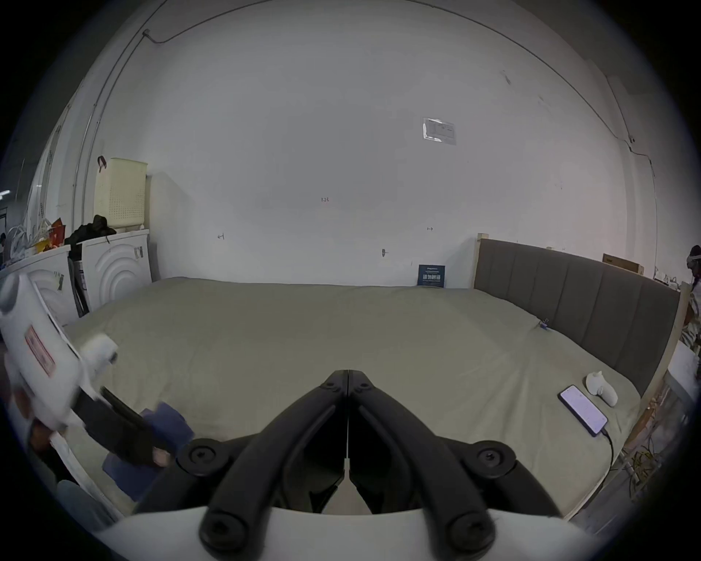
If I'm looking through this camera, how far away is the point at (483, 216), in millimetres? 1109 mm.
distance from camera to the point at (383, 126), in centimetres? 96.6 cm.
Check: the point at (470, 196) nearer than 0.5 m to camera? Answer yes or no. No.
